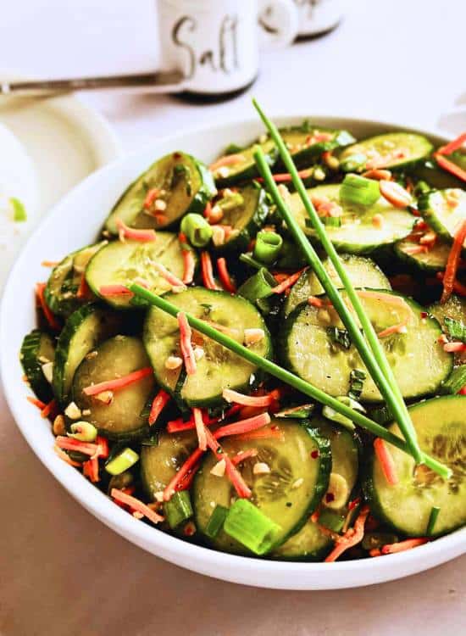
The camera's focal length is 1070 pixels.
Question: How far from the camera would you say the long chive stem at column 331, row 291 is? Use inches. Number only.
Answer: 11.6

Question: How far from the camera would you say the sliced green onion at column 251, row 527 is? Use inches. Number only.
Answer: 10.9

Question: How far from the camera would you say the surface at column 329, row 492 is? Use inches. Number only.
Answer: 11.3

Question: How far from the camera would you say the surface at column 8, row 372 is? Use inches. Number only.
Answer: 12.5

